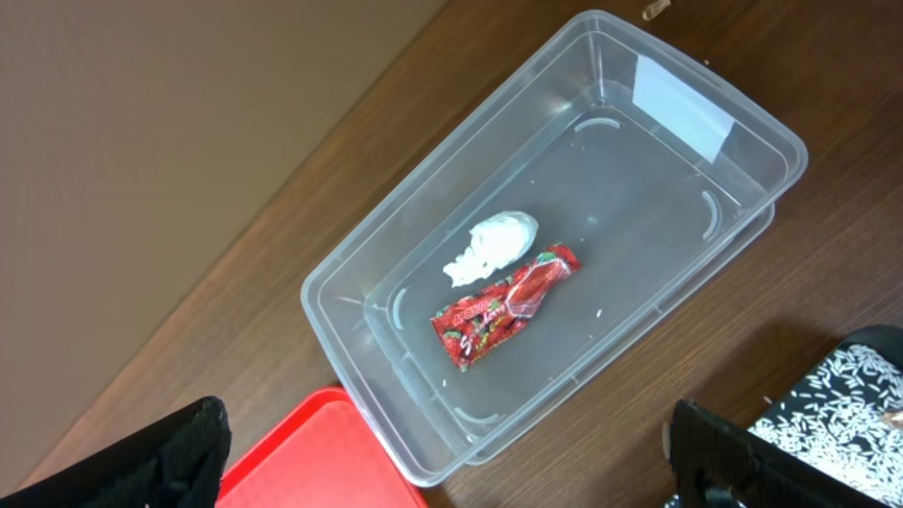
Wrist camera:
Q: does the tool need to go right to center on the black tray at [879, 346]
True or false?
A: true
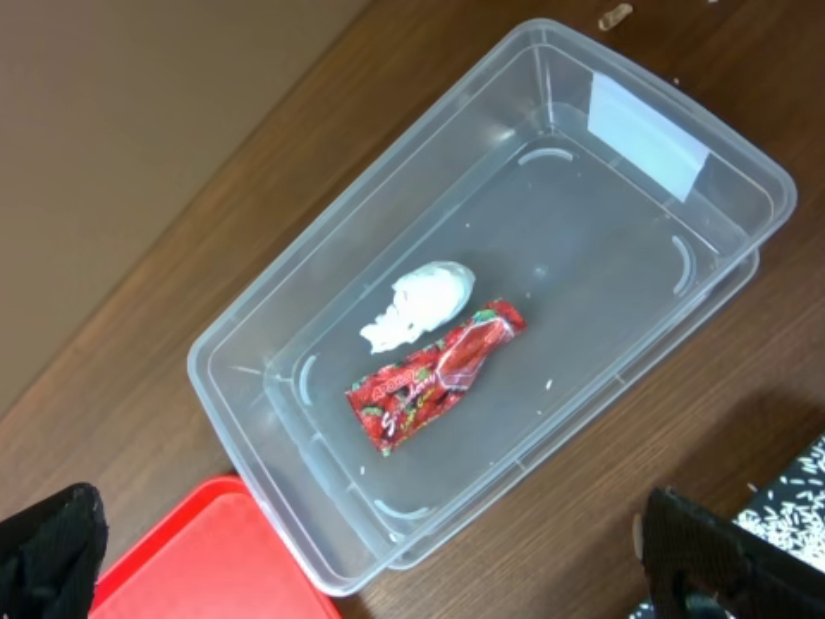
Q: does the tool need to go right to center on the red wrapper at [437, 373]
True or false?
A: true
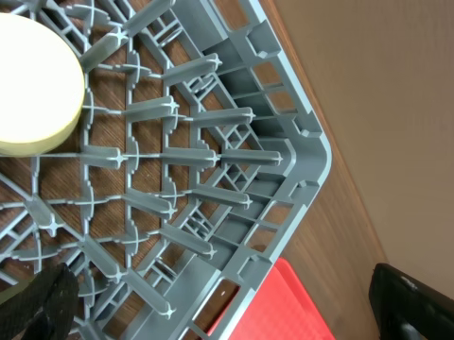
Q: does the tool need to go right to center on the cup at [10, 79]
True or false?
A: false
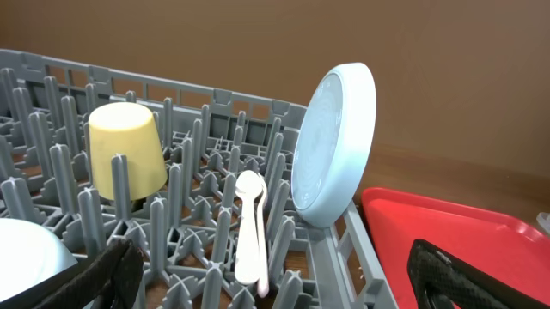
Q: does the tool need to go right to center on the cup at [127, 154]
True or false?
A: false
